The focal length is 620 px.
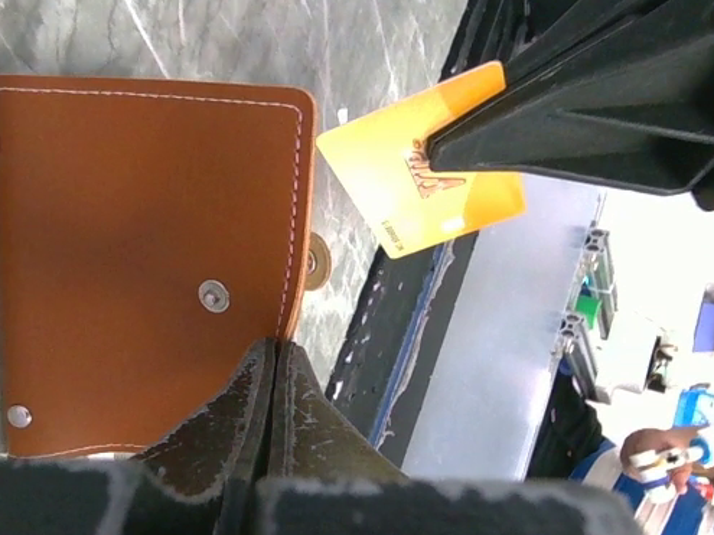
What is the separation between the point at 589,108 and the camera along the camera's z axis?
0.179 metres

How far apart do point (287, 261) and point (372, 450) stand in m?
0.064

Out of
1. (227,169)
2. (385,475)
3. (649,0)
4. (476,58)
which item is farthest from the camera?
(476,58)

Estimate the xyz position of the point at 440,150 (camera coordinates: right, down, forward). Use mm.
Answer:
(24, -34, 185)

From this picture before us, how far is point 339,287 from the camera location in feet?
1.028

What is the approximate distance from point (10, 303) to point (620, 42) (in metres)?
0.170

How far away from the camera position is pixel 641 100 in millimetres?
180

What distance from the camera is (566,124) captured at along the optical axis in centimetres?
18.3

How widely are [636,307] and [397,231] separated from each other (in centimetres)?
94.3

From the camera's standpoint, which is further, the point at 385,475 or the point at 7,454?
the point at 7,454

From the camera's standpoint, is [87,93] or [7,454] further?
[7,454]

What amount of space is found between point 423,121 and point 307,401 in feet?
0.348

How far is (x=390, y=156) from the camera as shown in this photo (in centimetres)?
19.1

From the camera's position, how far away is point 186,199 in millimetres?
142

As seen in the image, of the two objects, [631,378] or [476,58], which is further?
[631,378]

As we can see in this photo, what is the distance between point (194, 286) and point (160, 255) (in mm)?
11

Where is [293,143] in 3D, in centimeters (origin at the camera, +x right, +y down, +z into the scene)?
(-1.4, -2.7, 13.4)

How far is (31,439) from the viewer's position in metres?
0.164

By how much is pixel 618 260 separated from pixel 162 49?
853 millimetres

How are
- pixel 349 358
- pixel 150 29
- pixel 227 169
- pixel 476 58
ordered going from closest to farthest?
1. pixel 227 169
2. pixel 150 29
3. pixel 349 358
4. pixel 476 58

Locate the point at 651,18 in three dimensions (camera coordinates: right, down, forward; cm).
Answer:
(7.1, -6.1, 15.9)

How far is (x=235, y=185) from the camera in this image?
0.138m

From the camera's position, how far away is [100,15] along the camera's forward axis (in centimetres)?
17.1
